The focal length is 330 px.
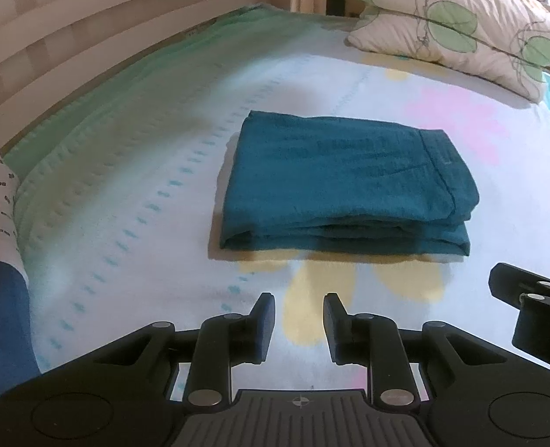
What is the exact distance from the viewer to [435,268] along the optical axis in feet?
1.046

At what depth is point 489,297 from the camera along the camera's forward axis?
0.948ft

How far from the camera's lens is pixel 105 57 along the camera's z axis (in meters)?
0.694

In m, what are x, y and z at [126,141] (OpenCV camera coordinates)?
(-0.256, -0.140, 0.514)

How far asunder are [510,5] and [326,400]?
36.75 inches

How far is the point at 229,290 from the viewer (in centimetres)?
30.9

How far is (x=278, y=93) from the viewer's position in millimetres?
620

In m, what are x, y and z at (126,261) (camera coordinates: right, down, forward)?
(-0.164, 0.041, 0.336)

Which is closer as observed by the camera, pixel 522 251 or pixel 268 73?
pixel 522 251

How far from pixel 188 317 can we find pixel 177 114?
1.357ft

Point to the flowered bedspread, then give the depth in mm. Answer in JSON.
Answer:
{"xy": [129, 180], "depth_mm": 439}

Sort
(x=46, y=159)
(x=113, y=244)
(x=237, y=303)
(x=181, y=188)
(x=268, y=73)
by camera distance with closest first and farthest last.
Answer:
(x=237, y=303) < (x=113, y=244) < (x=181, y=188) < (x=46, y=159) < (x=268, y=73)

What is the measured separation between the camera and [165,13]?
2.637ft

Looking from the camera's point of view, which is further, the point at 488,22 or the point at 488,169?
the point at 488,22

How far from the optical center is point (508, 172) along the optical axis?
17.43 inches

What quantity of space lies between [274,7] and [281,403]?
1.469 m

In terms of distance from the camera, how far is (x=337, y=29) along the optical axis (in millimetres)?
987

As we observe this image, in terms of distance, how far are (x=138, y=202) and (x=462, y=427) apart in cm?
42.2
